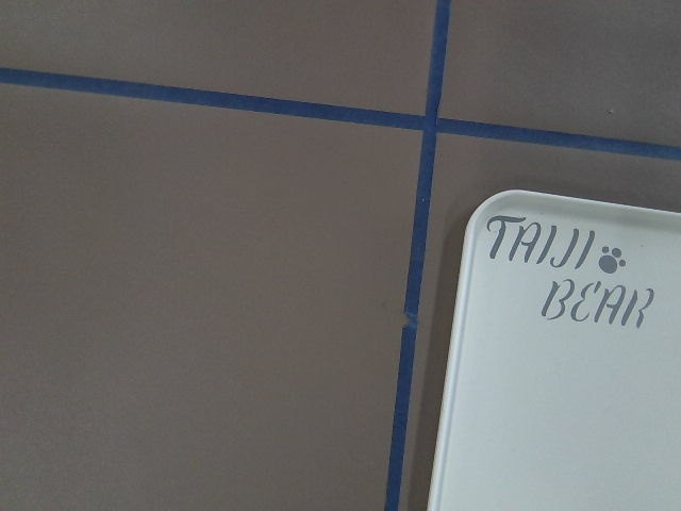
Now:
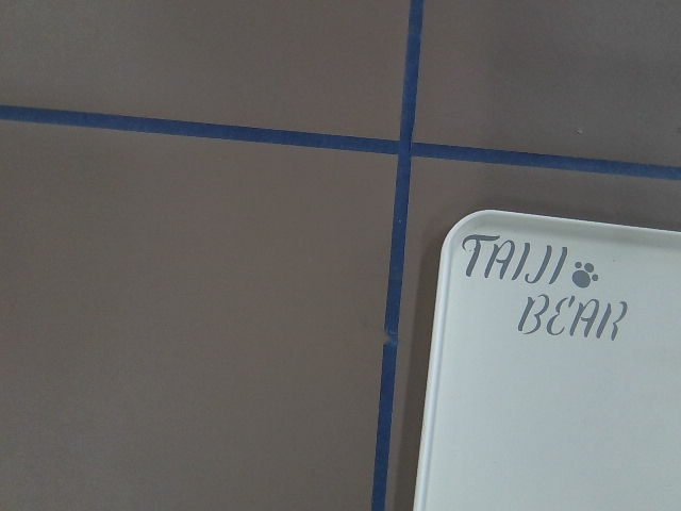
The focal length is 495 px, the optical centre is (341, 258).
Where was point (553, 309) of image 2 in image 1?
[578, 294]
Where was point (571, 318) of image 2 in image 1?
[597, 305]
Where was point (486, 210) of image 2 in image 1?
[513, 190]
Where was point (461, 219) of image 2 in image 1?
[487, 199]
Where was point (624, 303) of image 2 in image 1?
[650, 291]
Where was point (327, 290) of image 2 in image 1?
[346, 269]
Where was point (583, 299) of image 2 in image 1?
[609, 285]
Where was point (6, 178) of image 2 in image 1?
[15, 145]
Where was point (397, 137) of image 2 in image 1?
[423, 113]
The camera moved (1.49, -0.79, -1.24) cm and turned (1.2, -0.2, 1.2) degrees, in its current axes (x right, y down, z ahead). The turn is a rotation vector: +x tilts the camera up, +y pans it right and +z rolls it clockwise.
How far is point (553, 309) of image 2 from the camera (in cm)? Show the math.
Same point in image 1: (578, 294)
Lens distortion: small
Corrected for the turn = (578, 294) rotated by (-1.2, 0.2, -1.2) degrees = (581, 299)
Disparity in x = 581 - 553 = 28 px
Pixels from centre = 581 - 341 = 240 px
Depth = (focal length * move right - pixels from centre * move ahead) / disparity = (495 * 1.49 - 240 * (-1.24)) / 28 = (737.55 - (-297.6)) / 28 = 1035.15 / 28 = 37.0 cm
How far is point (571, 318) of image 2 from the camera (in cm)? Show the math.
Same point in image 1: (597, 305)
Lens distortion: small
Corrected for the turn = (597, 305) rotated by (-1.2, 0.2, -1.2) degrees = (601, 310)
Disparity in x = 601 - 571 = 30 px
Pixels from centre = 601 - 341 = 260 px
Depth = (focal length * move right - pixels from centre * move ahead) / disparity = (495 * 1.49 - 260 * (-1.24)) / 30 = (737.55 - (-322.4)) / 30 = 1059.95 / 30 = 35.3 cm
